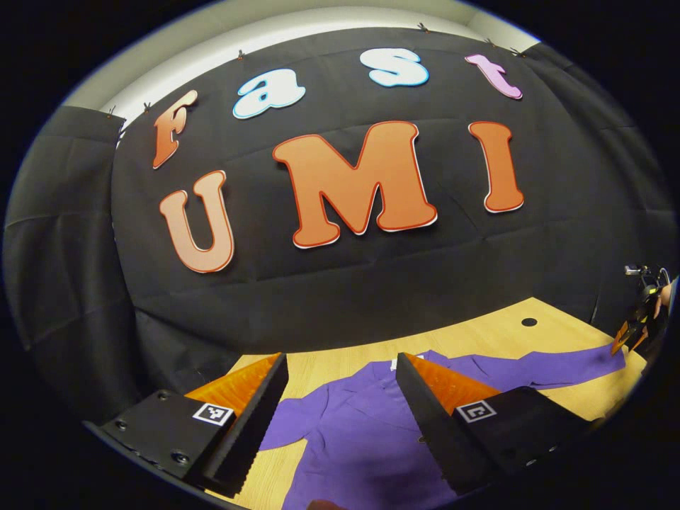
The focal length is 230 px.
point 390,110 camera depth (cm)	51.1
point 205,146 z distance from camera (cm)	56.5
further back: point 210,330 or point 457,140	point 210,330
dist point 277,218 to point 390,110 (cm)	48.8
depth reading for point 465,242 (cm)	60.0
Euclidean point 306,114–point 457,140 (cm)	44.8
point 277,218 observed depth (cm)	61.5
